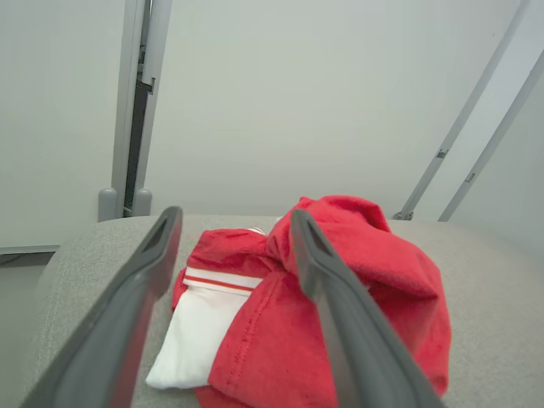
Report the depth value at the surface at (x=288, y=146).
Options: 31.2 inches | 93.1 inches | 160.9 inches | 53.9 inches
31.2 inches

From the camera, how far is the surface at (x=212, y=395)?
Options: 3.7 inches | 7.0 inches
7.0 inches

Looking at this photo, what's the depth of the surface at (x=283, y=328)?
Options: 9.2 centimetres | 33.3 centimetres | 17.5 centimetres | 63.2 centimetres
17.5 centimetres

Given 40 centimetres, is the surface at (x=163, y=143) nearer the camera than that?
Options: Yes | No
No

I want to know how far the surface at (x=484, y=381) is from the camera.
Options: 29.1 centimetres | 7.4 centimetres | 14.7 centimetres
29.1 centimetres

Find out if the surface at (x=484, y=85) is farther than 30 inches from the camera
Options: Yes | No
Yes

